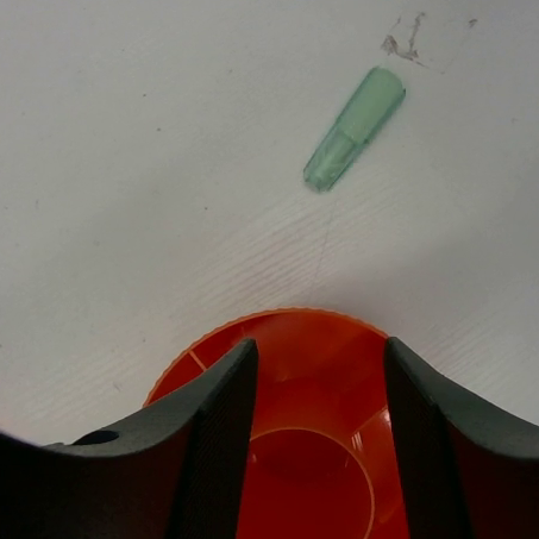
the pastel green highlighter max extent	3.5 in.
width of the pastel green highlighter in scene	1.0 in.
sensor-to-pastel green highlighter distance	11.8 in.
